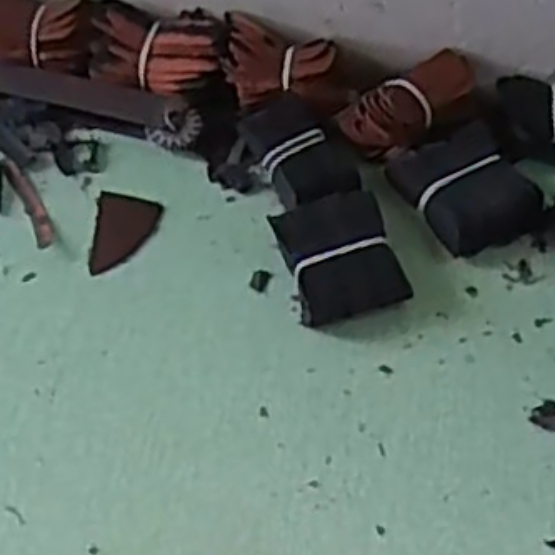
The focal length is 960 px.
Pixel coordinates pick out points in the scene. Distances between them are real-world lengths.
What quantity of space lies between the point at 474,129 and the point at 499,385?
0.505 feet

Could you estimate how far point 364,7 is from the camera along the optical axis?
56.3 cm

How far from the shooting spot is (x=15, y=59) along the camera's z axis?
1.962 ft

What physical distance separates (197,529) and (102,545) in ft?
0.157

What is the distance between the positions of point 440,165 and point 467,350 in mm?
109

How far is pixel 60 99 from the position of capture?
1.938 ft

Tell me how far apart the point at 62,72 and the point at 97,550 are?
0.287 metres

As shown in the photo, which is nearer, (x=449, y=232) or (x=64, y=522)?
(x=64, y=522)

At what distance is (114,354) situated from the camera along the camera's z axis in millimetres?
528

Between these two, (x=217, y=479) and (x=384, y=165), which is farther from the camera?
(x=384, y=165)

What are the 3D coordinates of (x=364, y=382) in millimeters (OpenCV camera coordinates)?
(47, 57, 519)

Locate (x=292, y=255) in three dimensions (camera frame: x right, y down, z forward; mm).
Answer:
(8, -12, 529)

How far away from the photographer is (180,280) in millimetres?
550

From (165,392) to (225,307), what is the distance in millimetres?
60

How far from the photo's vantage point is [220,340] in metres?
0.532

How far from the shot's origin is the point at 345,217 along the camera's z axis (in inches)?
21.08

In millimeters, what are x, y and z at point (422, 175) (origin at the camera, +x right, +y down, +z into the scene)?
(83, -58, 553)

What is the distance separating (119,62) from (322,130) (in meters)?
0.128

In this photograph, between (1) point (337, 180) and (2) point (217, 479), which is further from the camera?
(1) point (337, 180)

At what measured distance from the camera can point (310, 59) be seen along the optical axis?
1.866 feet

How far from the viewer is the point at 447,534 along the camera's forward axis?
47.9 cm
